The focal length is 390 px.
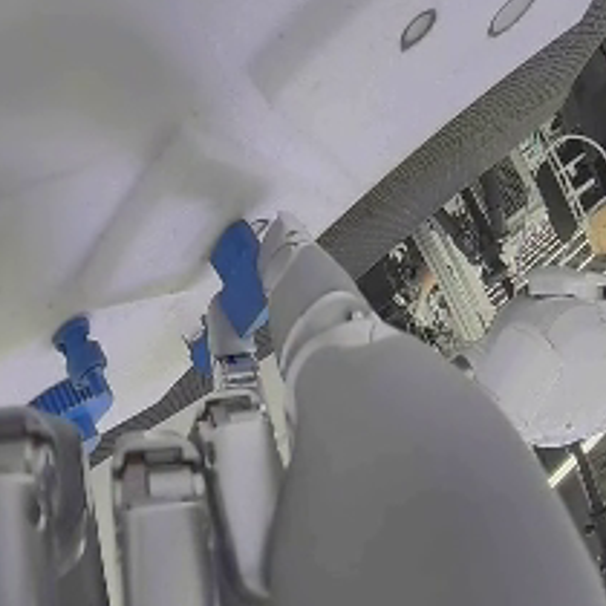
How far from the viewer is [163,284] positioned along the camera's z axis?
0.481ft

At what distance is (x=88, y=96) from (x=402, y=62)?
95 mm

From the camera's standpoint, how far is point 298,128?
0.119 metres

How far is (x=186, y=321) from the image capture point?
20.4 centimetres

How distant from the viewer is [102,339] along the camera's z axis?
0.146 m

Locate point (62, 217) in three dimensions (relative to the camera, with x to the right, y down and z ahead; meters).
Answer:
(-0.054, -0.017, 0.080)

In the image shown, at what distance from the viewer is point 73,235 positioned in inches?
3.44

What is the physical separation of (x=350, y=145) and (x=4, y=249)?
12.2 centimetres

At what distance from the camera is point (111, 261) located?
10.9 cm

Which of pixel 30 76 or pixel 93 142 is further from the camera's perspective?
pixel 93 142

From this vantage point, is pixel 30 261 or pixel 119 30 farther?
pixel 30 261

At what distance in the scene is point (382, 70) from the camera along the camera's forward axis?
0.117 metres

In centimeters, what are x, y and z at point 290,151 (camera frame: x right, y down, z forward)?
(-0.5, -4.0, 12.9)

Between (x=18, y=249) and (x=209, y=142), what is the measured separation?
5.0 cm

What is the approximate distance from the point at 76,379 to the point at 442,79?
0.532 feet

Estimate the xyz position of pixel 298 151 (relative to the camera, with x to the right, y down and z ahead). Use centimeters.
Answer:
(-0.2, -4.2, 13.2)

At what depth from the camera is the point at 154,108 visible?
7.6cm

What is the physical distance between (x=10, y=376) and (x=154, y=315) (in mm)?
67

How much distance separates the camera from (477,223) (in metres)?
0.743

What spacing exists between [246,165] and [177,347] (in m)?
0.140
